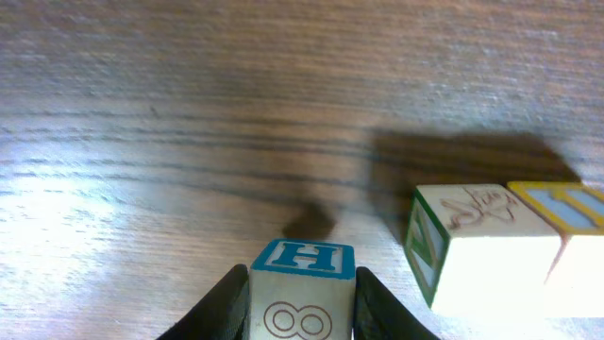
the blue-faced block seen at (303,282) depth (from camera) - 8 centimeters
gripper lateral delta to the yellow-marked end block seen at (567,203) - 8 centimeters to the right
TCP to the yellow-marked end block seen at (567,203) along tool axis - 1 centimeter
